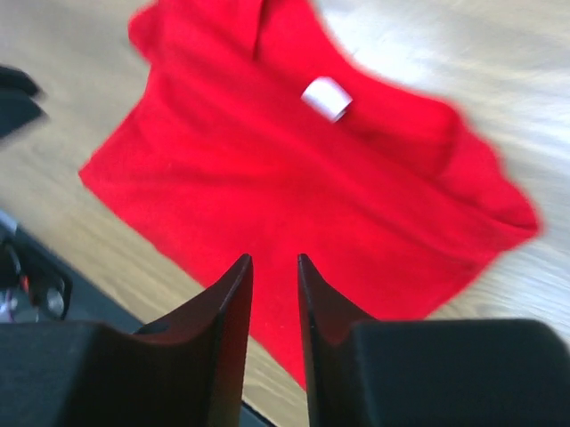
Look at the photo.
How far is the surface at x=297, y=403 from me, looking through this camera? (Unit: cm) Roughly 28.3 cm.
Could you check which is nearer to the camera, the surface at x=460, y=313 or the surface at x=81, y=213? The surface at x=460, y=313.
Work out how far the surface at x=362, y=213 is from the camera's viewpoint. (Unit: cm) Roughly 21.3 cm.
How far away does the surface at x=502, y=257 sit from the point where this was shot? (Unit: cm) Roughly 19.4 cm.
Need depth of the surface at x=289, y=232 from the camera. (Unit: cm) Roughly 23.8 cm.
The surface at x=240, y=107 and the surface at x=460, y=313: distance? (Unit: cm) Roughly 18.6 cm.
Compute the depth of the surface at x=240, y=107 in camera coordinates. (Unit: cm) Roughly 22.1 cm.
